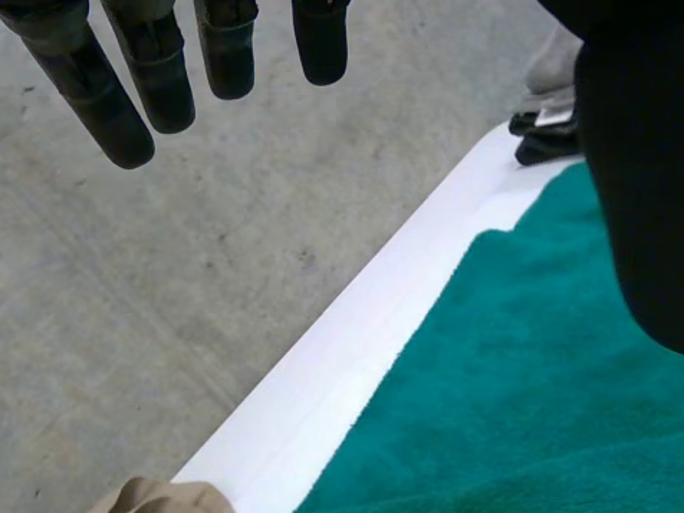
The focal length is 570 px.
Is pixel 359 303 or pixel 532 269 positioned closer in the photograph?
pixel 532 269

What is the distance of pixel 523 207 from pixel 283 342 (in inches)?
13.59

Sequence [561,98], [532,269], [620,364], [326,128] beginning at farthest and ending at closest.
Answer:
[326,128]
[561,98]
[532,269]
[620,364]

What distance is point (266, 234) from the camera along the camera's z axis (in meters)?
0.750

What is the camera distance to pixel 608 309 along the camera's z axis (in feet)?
1.258

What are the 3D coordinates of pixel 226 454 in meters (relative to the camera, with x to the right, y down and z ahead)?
(-0.126, 0.217, 0.600)

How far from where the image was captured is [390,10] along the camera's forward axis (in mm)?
911

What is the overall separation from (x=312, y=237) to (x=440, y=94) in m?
0.357

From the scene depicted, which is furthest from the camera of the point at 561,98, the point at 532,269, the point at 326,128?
the point at 326,128

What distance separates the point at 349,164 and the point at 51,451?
1.750 feet

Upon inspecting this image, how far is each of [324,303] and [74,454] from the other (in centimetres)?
35.9

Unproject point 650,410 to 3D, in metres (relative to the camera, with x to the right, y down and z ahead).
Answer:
(0.165, 0.082, 0.296)

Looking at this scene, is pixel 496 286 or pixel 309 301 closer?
pixel 496 286

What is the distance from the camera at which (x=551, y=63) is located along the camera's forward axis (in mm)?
657

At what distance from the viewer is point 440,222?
0.766m

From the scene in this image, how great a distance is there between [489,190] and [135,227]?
1.456ft

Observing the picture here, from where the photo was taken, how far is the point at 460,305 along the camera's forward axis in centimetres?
50.3

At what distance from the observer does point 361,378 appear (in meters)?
0.541

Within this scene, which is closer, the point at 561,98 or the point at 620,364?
the point at 620,364

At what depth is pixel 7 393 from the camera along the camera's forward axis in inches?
22.38

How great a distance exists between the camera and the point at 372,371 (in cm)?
54.0

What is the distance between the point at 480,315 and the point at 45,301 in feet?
1.488

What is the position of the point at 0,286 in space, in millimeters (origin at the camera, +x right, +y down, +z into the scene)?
(-354, 31, 578)
